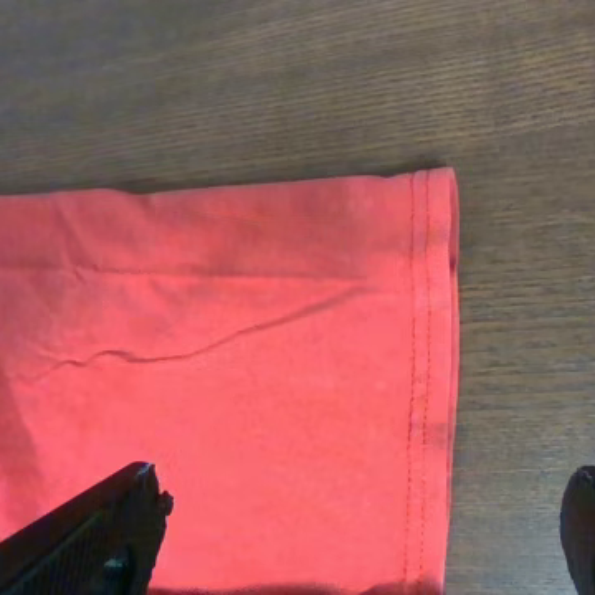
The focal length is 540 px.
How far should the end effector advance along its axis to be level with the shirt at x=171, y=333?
4.9 inches

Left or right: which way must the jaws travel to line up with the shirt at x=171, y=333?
left

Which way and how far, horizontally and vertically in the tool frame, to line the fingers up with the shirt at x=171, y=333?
left 3.2 inches, down 1.4 inches

